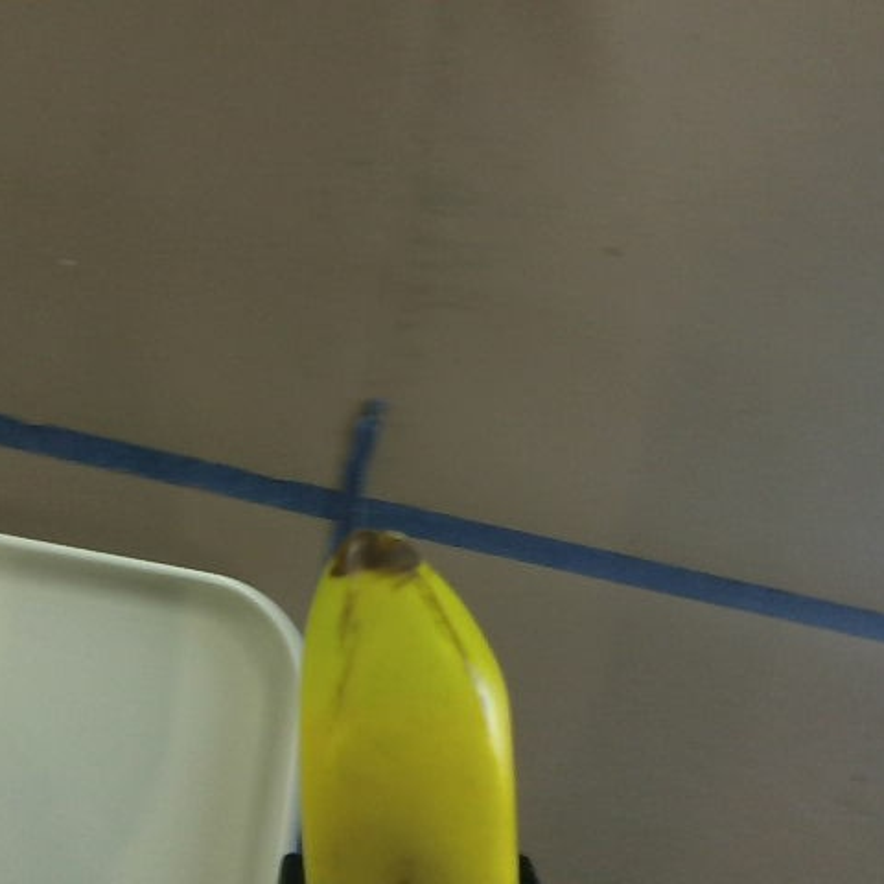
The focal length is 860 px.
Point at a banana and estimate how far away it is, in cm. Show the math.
Position in the image: (406, 708)
Endpoints: (302, 707), (507, 707)
Apparent size = 507 - 302 = 205 px
True size: about 3.5 cm
Distance from the camera = focal length * true size / apparent size = 860 * 3.5 / 205 = 14.7 cm
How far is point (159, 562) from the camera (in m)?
0.28
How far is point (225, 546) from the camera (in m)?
0.28
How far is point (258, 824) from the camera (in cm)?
27.9
